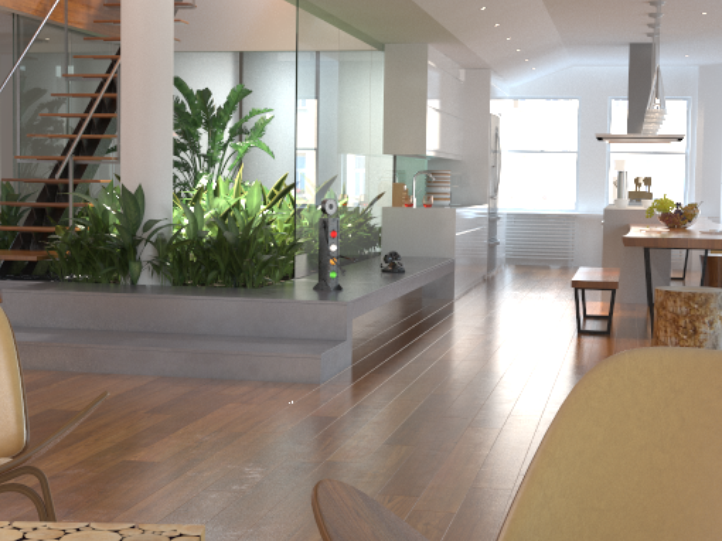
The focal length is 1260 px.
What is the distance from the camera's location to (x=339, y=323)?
23.0 ft

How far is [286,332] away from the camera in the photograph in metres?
7.07

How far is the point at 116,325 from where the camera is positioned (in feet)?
23.9

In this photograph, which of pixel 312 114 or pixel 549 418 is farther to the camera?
pixel 312 114

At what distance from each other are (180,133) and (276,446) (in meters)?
6.81

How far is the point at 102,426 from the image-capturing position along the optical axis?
17.2 ft

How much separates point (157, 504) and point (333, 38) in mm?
5921

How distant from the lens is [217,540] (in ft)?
11.9

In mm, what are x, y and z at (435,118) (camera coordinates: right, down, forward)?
(689, -1411, 11645)

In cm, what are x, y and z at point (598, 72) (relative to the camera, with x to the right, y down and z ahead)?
(299, -249, 1581)

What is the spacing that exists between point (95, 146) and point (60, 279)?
144 centimetres

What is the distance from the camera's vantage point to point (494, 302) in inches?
433

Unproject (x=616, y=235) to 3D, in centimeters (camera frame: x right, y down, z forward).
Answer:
(226, -31, 1111)

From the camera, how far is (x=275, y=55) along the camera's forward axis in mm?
12109

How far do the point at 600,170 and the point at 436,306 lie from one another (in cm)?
607

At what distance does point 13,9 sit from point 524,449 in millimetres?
6072

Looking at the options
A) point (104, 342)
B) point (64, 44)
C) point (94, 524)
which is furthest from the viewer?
point (64, 44)

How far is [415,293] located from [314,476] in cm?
657

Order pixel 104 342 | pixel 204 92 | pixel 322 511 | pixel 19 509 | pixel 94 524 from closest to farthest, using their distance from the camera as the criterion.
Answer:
1. pixel 94 524
2. pixel 322 511
3. pixel 19 509
4. pixel 104 342
5. pixel 204 92

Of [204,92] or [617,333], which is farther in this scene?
[204,92]

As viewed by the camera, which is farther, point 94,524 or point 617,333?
point 617,333

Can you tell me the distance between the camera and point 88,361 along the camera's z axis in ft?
21.9

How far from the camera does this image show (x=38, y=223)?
29.3 feet
